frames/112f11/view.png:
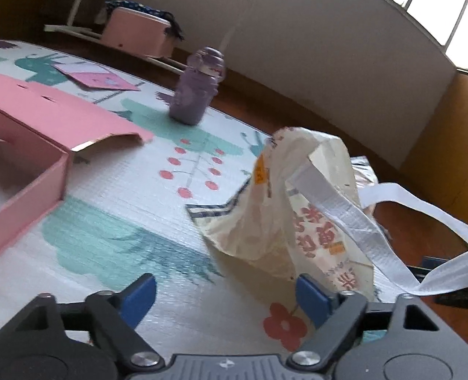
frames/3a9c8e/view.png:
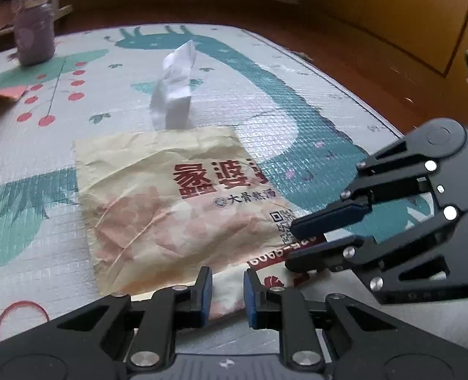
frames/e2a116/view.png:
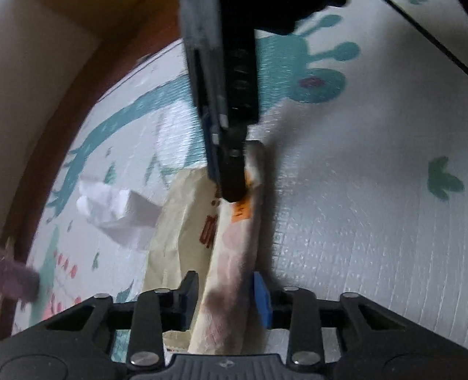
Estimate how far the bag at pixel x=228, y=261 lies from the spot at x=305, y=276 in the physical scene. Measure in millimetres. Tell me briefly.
Roughly 47 millimeters in a straight line.
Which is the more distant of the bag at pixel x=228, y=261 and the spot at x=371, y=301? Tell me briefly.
Probably the bag at pixel x=228, y=261.
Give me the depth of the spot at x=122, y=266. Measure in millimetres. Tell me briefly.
Depth: 274 millimeters.
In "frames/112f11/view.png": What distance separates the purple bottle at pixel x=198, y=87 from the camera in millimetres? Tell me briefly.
Estimated at 588 millimeters.
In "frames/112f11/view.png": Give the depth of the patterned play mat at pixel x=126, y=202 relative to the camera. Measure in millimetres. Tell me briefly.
Close to 312 millimeters.
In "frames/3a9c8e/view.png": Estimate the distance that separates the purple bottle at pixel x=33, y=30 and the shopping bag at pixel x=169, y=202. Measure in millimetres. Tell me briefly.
Around 512 millimeters, point to point.
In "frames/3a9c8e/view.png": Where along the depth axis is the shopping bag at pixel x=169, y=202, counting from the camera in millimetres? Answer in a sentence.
It's about 185 millimeters away.
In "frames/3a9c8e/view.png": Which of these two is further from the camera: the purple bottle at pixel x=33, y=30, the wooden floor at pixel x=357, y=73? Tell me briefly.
Looks like the wooden floor.
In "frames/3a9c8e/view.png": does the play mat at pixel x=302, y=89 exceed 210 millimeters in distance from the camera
Yes
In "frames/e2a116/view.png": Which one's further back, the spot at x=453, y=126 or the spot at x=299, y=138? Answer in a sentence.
The spot at x=299, y=138 is farther.
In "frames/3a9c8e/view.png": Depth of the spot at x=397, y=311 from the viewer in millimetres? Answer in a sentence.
I'd say 172 millimeters.
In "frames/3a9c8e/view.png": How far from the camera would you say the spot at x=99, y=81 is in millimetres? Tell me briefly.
About 356 millimeters from the camera.
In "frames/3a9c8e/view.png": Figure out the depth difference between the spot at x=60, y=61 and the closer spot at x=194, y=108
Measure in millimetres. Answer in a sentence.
The spot at x=60, y=61 is 95 millimeters farther back.
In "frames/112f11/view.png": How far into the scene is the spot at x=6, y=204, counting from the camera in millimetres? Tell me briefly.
Around 167 millimeters.
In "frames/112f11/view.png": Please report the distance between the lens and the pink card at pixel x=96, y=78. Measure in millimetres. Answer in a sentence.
Its depth is about 635 millimeters.
